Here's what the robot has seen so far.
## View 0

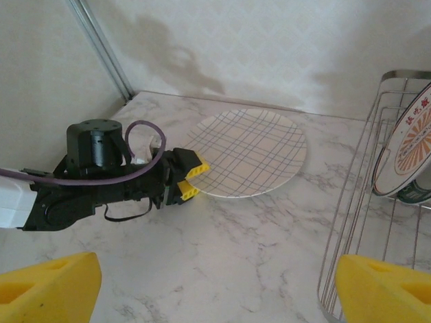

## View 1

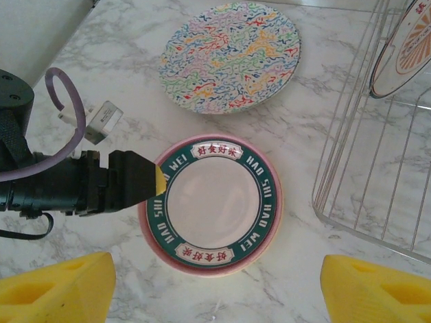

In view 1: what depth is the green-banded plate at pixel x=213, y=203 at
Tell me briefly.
I'd say 15.6 inches.
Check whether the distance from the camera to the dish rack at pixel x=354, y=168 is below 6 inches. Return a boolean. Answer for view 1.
false
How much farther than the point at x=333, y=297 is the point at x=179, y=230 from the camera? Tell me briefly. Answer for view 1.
I'd say 11.4 inches.
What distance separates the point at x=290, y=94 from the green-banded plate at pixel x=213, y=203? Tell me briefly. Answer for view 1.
I'd say 8.6 inches.
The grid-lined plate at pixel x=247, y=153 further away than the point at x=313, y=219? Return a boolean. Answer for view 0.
true
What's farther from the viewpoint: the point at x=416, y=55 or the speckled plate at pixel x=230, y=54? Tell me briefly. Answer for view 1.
It's the speckled plate at pixel x=230, y=54.
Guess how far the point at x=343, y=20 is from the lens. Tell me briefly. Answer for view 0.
16.4 inches.
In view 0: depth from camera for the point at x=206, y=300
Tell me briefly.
Roughly 14.6 inches.
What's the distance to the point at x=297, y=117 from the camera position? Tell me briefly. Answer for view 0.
The camera is 22.9 inches from the point at x=297, y=117.
